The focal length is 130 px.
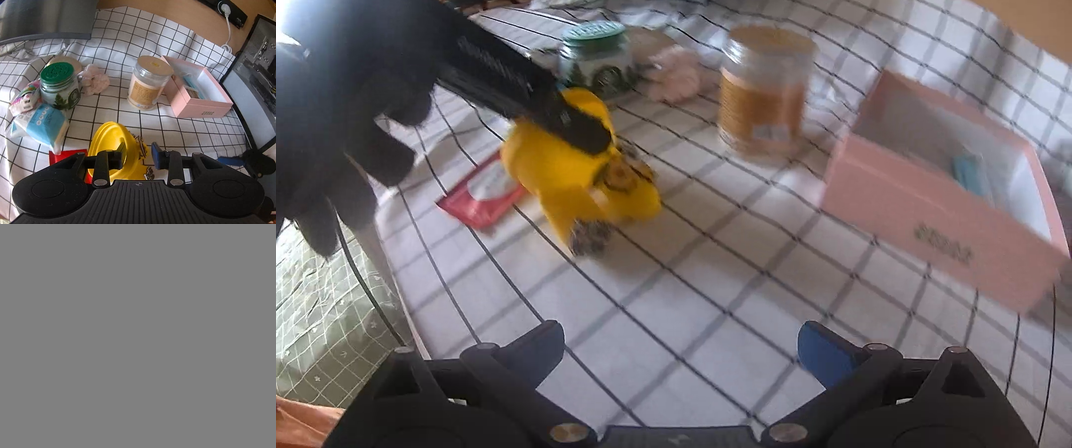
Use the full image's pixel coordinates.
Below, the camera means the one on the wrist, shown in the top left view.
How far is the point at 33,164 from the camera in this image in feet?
0.498

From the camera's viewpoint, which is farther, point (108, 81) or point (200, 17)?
point (200, 17)

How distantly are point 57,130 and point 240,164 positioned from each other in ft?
1.047

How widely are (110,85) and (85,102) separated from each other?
0.275 ft

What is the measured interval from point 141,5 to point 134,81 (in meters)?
0.309

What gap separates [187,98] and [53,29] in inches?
15.61

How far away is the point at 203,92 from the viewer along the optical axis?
1.373ft

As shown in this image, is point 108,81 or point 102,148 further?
point 108,81

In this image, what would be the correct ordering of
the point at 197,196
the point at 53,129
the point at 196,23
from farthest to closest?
1. the point at 196,23
2. the point at 53,129
3. the point at 197,196

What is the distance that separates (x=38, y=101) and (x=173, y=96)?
0.301 meters

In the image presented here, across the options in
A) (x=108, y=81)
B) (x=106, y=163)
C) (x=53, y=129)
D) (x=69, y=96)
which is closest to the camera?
(x=106, y=163)

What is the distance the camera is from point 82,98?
0.267m

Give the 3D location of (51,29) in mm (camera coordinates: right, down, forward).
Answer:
(-241, -234, 238)

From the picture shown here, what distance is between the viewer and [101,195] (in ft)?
0.166

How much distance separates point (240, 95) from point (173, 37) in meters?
0.327

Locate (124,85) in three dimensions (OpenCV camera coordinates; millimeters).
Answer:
(-37, -74, 332)

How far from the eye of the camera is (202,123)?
0.324 metres

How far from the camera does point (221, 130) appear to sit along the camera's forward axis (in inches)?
12.94

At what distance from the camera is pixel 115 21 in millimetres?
354

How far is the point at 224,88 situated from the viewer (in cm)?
44.7

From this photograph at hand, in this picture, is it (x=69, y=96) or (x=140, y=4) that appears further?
(x=140, y=4)

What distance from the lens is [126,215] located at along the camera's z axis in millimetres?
40

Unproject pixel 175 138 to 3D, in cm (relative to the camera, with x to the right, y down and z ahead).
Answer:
(8.0, 5.2, 26.8)
